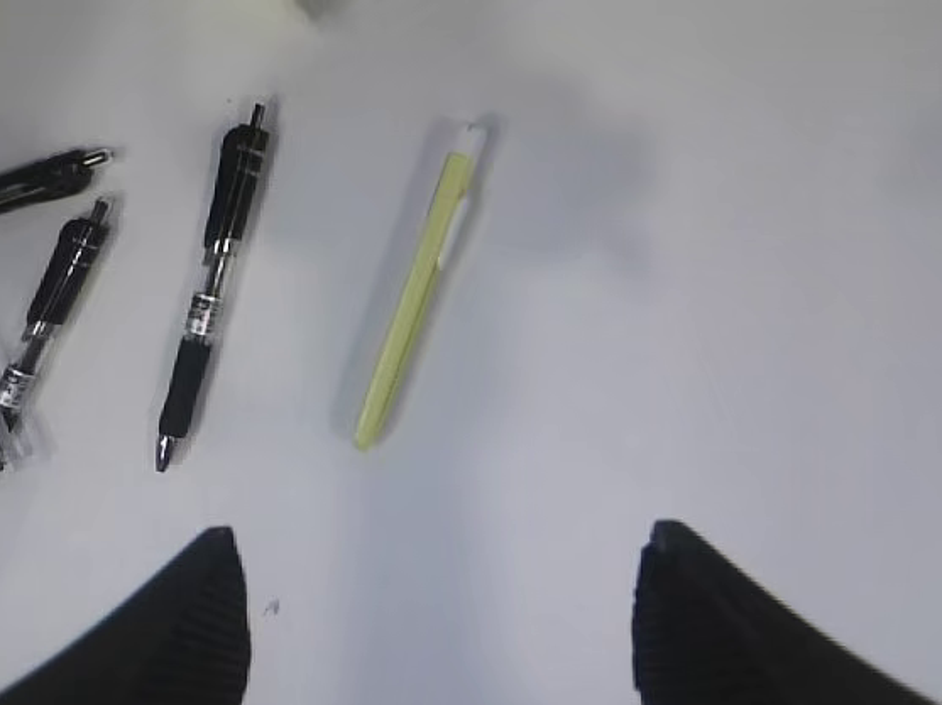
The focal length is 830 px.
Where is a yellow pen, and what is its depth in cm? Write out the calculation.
Location: (449, 207)
Edges: (367, 449), (476, 125)
Size in pixels = √((476 − 367)² + (449 − 125)²) = 342 px
Physical size ≈ 12.7 cm
Depth = focal length × physical size ÷ size in pixels = 830 × 12.7 ÷ 342 = 30.8 cm
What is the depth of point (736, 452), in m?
0.306
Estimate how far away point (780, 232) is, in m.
0.298
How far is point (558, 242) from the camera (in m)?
0.309
